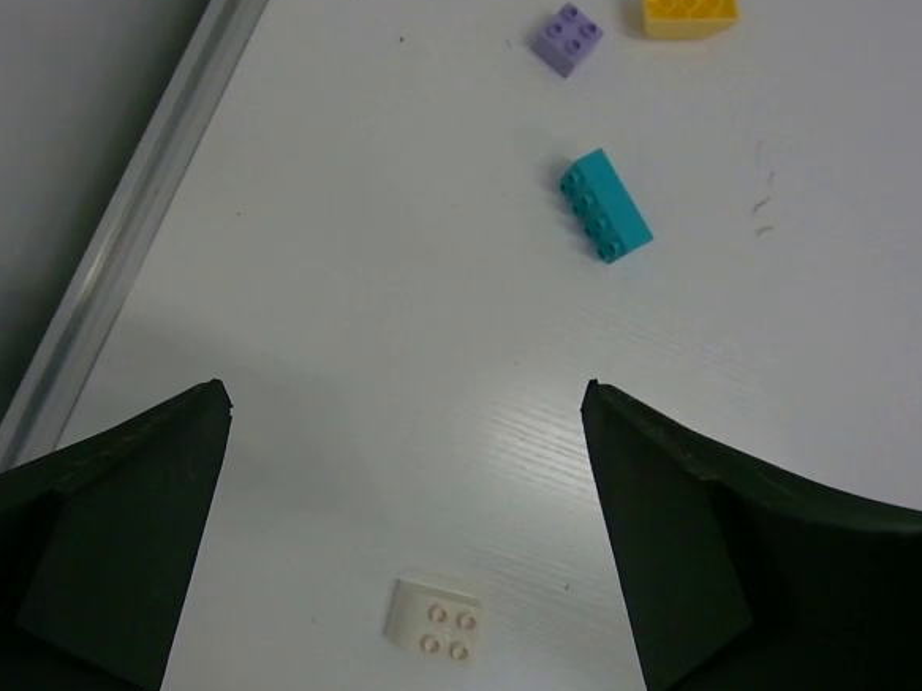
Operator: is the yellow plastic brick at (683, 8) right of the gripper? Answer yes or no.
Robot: Yes
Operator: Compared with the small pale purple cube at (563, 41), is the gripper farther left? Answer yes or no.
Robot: Yes
